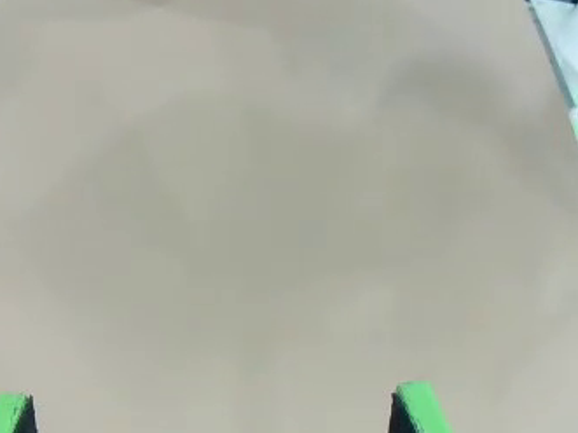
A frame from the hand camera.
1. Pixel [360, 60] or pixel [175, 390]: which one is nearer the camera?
Pixel [175, 390].
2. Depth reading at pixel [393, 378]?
0.425 metres.
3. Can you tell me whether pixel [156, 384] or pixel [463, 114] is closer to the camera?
Pixel [156, 384].
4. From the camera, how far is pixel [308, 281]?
0.458 metres.
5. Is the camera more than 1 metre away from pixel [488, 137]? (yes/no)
No.
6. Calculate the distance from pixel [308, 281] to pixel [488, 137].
0.233 metres.
